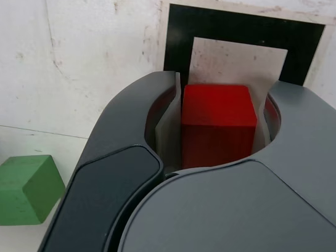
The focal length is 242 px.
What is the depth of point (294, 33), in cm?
15.0
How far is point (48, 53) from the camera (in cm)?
16.8
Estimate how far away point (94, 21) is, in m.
0.156
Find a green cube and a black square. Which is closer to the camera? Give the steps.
Green cube: pixel (19, 189), depth ≈ 17.6 cm
Black square: pixel (243, 26), depth ≈ 15.0 cm
Comparison: 15.0 < 17.6
Closer to the camera: black square
